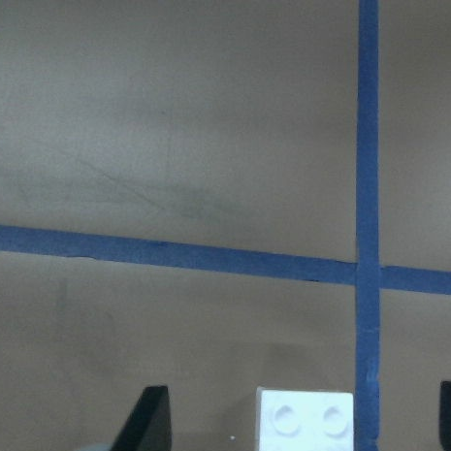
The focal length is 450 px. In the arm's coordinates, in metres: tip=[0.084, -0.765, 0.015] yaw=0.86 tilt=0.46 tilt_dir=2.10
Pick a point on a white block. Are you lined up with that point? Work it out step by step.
White block: pixel (304, 427)
Spot straight below the gripper: (301, 395)
Gap right in the picture: about -0.001 m
Gap up in the picture: about -0.010 m
Picture right, in the arm's axes = (cos(yaw), sin(yaw)) = (cos(0.86), sin(0.86)) = (0.652, 0.758)
Picture up, in the arm's axes = (-sin(yaw), cos(yaw)) = (-0.758, 0.652)
Move = gap right * picture right + gap up * picture up = -0.001 * (0.652, 0.758) + (-0.010) * (-0.758, 0.652) = (0.007, -0.007) m
Goal = tip + move = (0.084, -0.765) + (0.007, -0.007) = (0.091, -0.772) m
Length of the move = sqrt(0.007^2 + (-0.007)^2) = 0.010 m
Lined up (within 0.02 m)? 0.010 < 0.02, so yes
